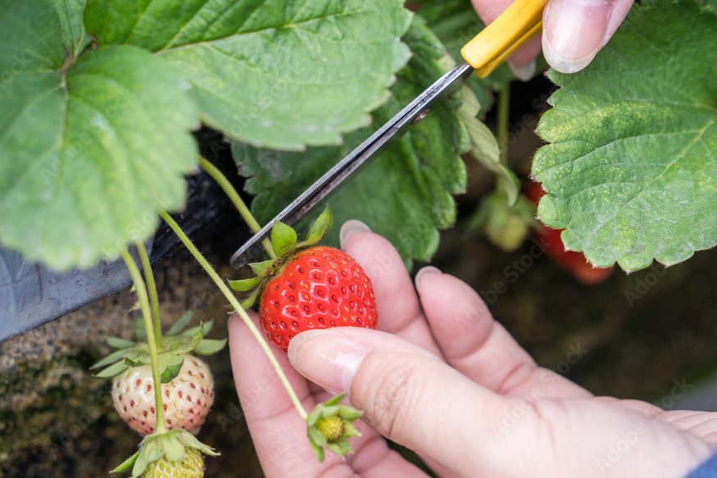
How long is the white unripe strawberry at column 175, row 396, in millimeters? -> 26 mm.
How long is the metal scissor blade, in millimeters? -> 78 mm.
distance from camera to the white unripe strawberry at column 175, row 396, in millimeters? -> 199 mm.
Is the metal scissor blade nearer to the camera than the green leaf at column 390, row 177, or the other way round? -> The metal scissor blade.
